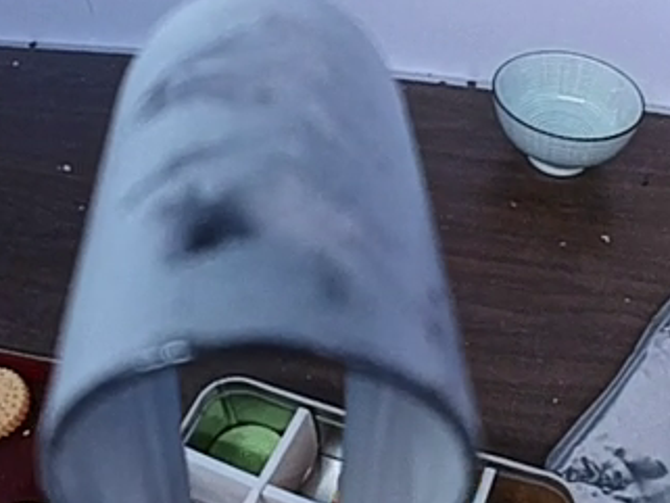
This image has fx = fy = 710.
Let me know the depth of the spot at pixel column 368, row 291.
a) 19 mm
b) 62 mm
c) 34 mm
d) 10 mm
b

is the spot at pixel column 658, row 30 further away than 1200 mm from cam
a) No
b) Yes
a

Measure the straight-line distance from the spot at pixel column 447, row 213 to the spot at pixel column 658, row 30.
a) 523 mm
b) 364 mm
c) 751 mm
d) 254 mm
d

